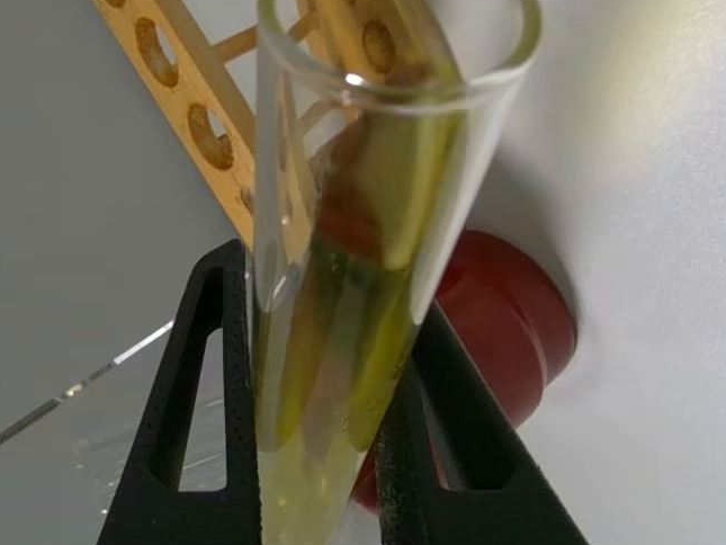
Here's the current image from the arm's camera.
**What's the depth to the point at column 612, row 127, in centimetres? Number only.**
22.5

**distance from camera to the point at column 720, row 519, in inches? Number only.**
11.1

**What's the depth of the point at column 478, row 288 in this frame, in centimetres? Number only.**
26.3

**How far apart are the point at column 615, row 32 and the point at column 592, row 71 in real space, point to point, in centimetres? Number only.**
1.4

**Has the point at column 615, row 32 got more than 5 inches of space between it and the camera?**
Yes.

